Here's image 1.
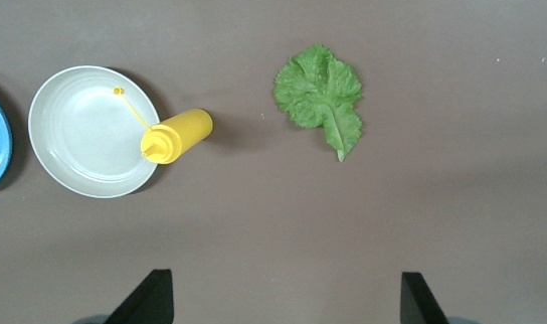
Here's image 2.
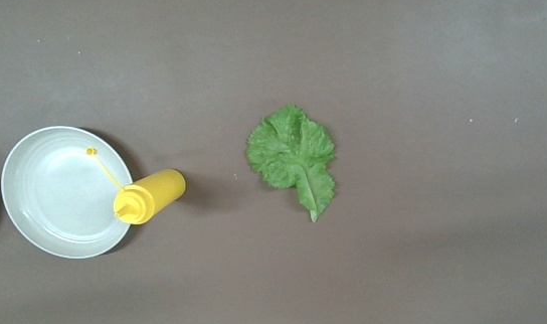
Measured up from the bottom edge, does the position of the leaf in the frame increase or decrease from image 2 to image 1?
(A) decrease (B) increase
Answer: (B) increase
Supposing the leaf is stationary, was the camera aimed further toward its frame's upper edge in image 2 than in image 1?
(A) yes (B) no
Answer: (A) yes
